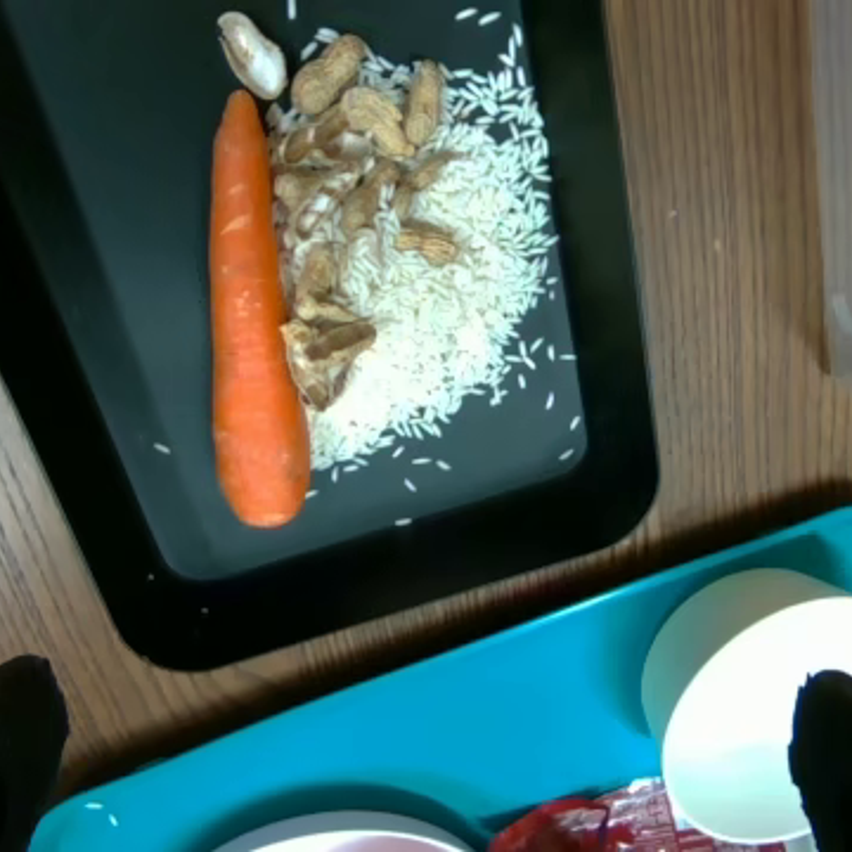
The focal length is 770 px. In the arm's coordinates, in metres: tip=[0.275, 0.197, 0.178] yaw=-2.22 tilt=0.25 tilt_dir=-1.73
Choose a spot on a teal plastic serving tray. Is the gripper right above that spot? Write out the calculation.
Teal plastic serving tray: pixel (500, 730)
Where the gripper would land: (318, 367)
Offset right in the image ≈ 0.076 m
Offset up in the image ≈ -0.177 m
Image right, in the arm's axes = (cos(yaw), sin(yaw)) = (cos(-2.22), sin(-2.22)) = (-0.605, -0.797)
Image up, in the arm's axes = (-sin(yaw), cos(yaw)) = (0.797, -0.605)
Move = offset right × image right + offset up × image up = 0.076 × (-0.605, -0.797) + (-0.177) × (0.797, -0.605) = (-0.187, 0.047) m
New position = tip + move = (0.275, 0.197) + (-0.187, 0.047) = (0.088, 0.244) m
Distance to move = √((-0.187)² + 0.047²) = 0.193 m
Lined up (within 0.02 m)? 0.193 ≥ 0.02, so no
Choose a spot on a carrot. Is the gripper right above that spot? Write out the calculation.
Carrot: pixel (256, 405)
Where the gripper would land: (318, 367)
Offset right in the image ≈ -0.020 m
Offset up in the image ≈ -0.012 m
Image right, in the arm's axes = (cos(yaw), sin(yaw)) = (cos(-2.22), sin(-2.22)) = (-0.605, -0.797)
Image up, in the arm's axes = (-sin(yaw), cos(yaw)) = (0.797, -0.605)
Move = offset right × image right + offset up × image up = -0.020 × (-0.605, -0.797) + (-0.012) × (0.797, -0.605) = (0.003, 0.023) m
New position = tip + move = (0.275, 0.197) + (0.003, 0.023) = (0.278, 0.220) m
Distance to move = √(0.003² + 0.023²) = 0.023 m
Lined up (within 0.02 m)? 0.023 ≥ 0.02, so no
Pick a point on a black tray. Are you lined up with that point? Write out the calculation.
Black tray: pixel (46, 95)
Where the gripper would land: (318, 367)
Offset right in the image ≈ -0.075 m
Offset up in the image ≈ 0.079 m
Image right, in the arm's axes = (cos(yaw), sin(yaw)) = (cos(-2.22), sin(-2.22)) = (-0.605, -0.797)
Image up, in the arm's axes = (-sin(yaw), cos(yaw)) = (0.797, -0.605)
Move = offset right × image right + offset up × image up = -0.075 × (-0.605, -0.797) + 0.079 × (0.797, -0.605) = (0.108, 0.012) m
New position = tip + move = (0.275, 0.197) + (0.108, 0.012) = (0.383, 0.209) m
Distance to move = √(0.108² + 0.012²) = 0.109 m
Lined up (within 0.02 m)? 0.109 ≥ 0.02, so no
